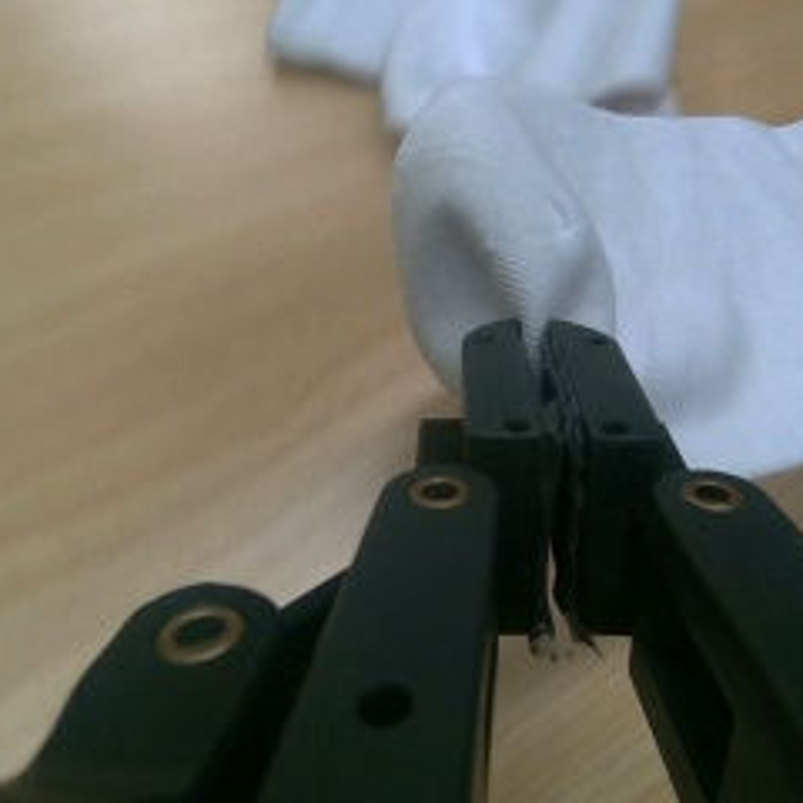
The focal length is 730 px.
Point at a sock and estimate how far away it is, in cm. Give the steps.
Pixel: (587, 48)
Opposite edges: (299, 65), (670, 65)
Apparent size = 670 − 299 = 371 px
Real size ≈ 12.1 cm
Depth = focal length × real size ÷ apparent size = 730 × 12.1 ÷ 371 = 23.8 cm
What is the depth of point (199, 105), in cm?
22.2
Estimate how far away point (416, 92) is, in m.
0.223
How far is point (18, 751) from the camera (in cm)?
13.7
